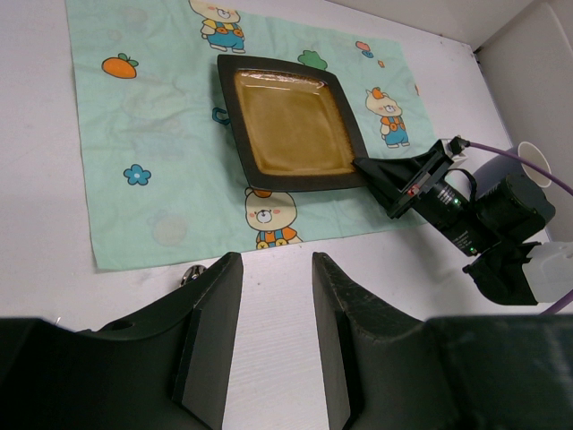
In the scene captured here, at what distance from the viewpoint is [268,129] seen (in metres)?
0.46

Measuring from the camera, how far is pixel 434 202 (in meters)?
0.46

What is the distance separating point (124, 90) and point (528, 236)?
49.5 cm

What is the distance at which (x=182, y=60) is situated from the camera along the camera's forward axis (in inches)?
17.33

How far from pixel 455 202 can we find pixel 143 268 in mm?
381

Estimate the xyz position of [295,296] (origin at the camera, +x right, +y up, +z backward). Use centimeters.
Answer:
(0.8, -8.9, -40.7)

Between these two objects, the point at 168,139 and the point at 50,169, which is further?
the point at 168,139

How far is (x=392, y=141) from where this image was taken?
1.873 feet

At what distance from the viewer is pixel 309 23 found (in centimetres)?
57.7

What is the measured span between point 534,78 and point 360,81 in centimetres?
45.8

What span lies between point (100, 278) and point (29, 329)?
1.076 feet

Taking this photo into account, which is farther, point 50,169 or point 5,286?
point 50,169

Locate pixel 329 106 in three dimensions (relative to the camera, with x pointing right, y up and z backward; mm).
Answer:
(61, 169, -519)

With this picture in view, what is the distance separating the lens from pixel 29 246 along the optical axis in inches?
12.04

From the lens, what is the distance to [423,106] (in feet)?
2.12

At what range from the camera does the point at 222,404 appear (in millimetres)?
108

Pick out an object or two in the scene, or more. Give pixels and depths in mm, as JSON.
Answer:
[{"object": "paper cup", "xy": [539, 158], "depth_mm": 574}, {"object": "mint-green cartoon mat", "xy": [153, 170], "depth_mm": 378}, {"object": "square dark-rimmed plate", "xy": [291, 121], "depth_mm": 482}]

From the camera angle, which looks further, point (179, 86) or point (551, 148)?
point (551, 148)
